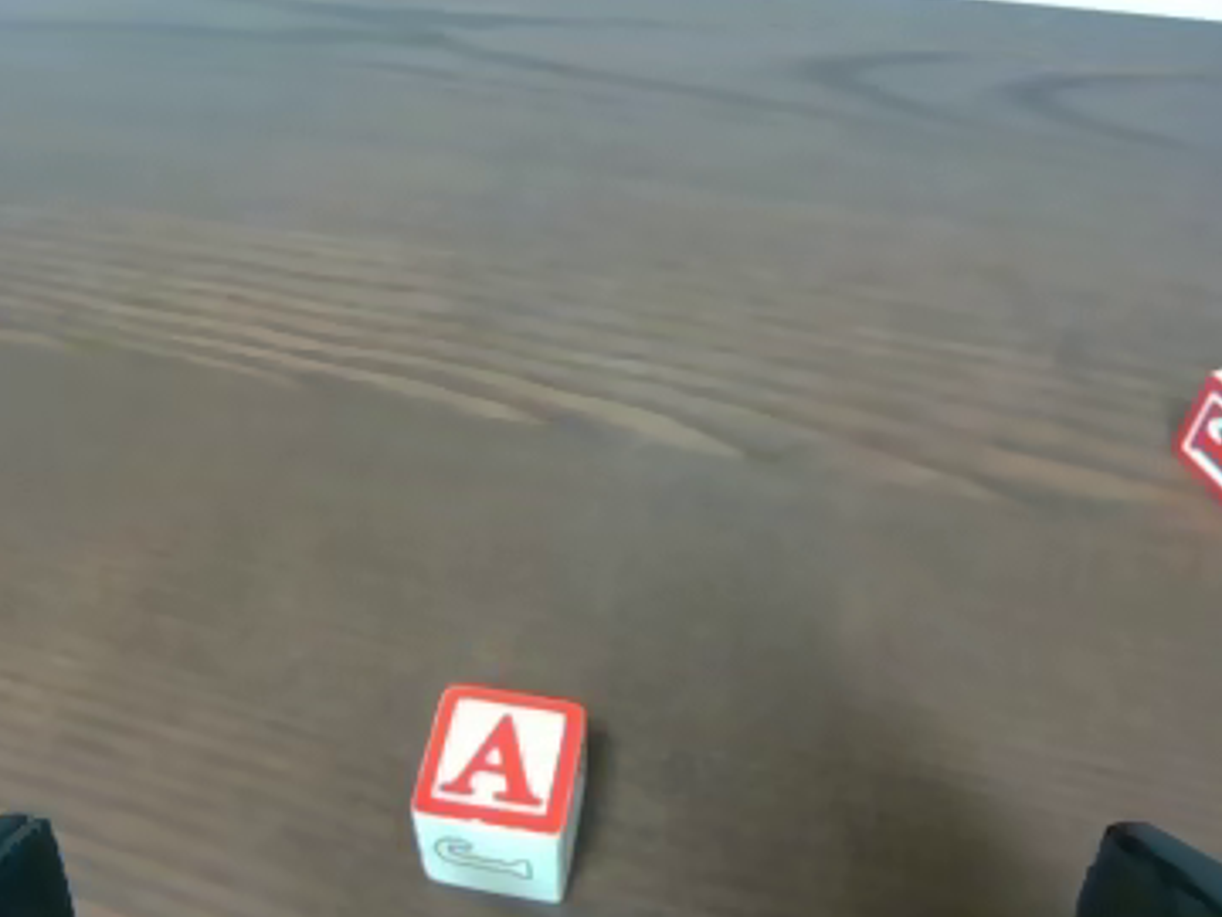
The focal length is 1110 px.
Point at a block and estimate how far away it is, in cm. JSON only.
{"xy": [497, 806], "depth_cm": 21.2}
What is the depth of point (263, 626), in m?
0.280
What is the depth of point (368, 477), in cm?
31.6
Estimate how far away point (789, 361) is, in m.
0.349
